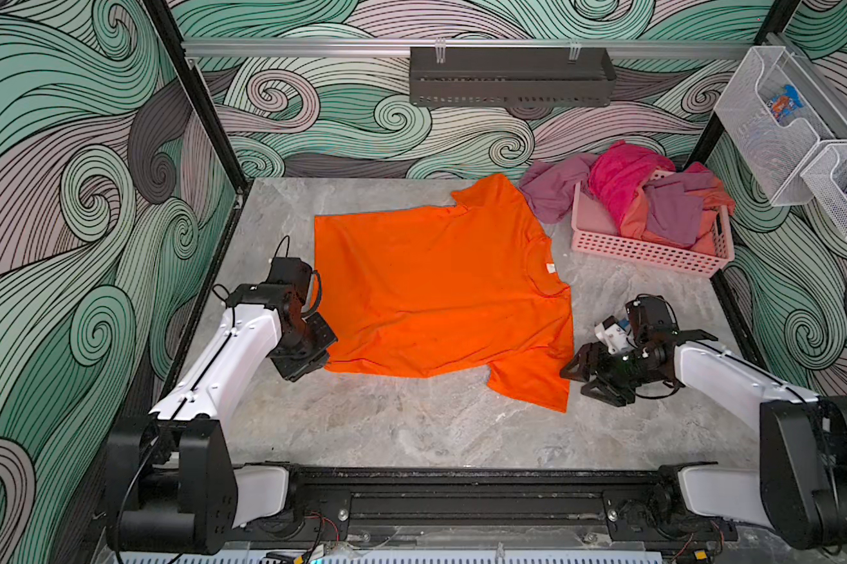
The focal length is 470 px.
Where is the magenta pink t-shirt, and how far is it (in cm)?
(619, 173), 108.9 cm
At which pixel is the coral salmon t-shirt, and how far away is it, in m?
(715, 200), 1.087 m
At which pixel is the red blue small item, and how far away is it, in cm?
(788, 103), 84.1 cm
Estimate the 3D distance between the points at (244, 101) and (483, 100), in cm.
55.5
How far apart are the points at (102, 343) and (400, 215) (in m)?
0.639
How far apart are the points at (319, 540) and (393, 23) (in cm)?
92.9
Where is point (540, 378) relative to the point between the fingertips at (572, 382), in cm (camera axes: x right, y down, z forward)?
-5.3, 0.1, 2.8
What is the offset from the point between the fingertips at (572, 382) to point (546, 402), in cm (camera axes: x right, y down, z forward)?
-4.7, 3.7, 0.2
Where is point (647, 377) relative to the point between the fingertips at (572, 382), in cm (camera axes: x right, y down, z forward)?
8.1, -5.5, -13.5
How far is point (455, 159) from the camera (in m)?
1.220
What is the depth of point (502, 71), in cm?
96.2
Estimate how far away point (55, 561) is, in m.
0.680
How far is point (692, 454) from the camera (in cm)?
81.1
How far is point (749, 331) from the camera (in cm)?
101.5
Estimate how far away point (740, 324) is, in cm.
102.6
